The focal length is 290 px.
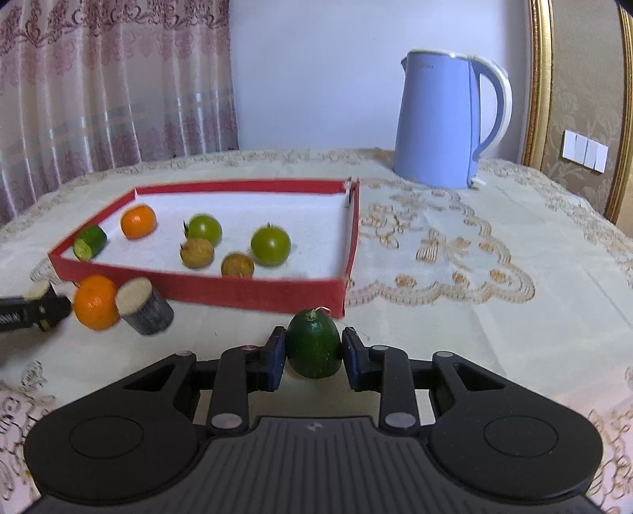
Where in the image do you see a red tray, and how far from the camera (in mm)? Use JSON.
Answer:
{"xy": [253, 290], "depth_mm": 197}

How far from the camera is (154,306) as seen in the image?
0.604 feet

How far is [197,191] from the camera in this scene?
367mm

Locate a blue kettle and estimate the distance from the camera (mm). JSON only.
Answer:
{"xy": [447, 118], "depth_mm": 392}

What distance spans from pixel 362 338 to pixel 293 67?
1.20 meters

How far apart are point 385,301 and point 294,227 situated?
5.43 inches

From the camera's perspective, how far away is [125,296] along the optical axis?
0.18 metres

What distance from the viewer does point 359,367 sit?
0.305 feet

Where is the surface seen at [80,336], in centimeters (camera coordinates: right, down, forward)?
(-19.2, 6.1, 18.1)

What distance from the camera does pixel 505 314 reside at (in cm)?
20.2

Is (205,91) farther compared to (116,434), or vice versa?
(205,91)

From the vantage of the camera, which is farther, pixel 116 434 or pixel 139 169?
pixel 139 169

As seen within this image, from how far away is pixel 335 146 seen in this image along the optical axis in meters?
1.15

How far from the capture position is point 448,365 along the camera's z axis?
0.08 m

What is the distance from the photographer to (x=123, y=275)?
0.672 feet

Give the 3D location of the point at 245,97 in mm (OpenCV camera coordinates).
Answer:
(-319, -765, 1192)

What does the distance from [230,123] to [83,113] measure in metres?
0.73

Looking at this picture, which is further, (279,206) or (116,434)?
(279,206)

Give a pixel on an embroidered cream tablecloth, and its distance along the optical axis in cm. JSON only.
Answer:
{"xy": [454, 257], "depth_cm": 27.0}

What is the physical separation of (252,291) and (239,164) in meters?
0.43
